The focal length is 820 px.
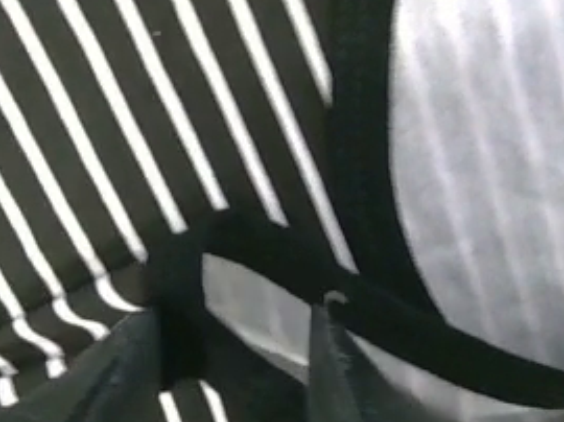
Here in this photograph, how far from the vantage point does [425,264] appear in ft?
0.56

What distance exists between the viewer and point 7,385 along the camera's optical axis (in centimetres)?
16.9

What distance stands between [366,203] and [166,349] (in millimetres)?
50

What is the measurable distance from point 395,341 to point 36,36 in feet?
0.30

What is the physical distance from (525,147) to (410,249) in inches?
1.21

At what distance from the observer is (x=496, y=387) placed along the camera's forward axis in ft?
0.55

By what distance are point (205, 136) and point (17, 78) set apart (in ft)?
0.12

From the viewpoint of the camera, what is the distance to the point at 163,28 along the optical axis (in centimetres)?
15.3

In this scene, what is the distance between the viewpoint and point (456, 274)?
0.568 feet

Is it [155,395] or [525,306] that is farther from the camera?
[525,306]

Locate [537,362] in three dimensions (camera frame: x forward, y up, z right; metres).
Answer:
(0.181, -0.034, 0.056)

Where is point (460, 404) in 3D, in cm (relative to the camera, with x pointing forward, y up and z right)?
(16.9, -4.0, 3.7)

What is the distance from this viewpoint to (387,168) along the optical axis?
0.540ft

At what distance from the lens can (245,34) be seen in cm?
15.4

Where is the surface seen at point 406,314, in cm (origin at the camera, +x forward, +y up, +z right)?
(16.6, -2.1, 2.5)

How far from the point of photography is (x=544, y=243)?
17.3 centimetres

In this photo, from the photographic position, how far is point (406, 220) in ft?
0.55

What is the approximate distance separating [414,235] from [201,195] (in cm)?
4.4

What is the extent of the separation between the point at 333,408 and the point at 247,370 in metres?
0.06
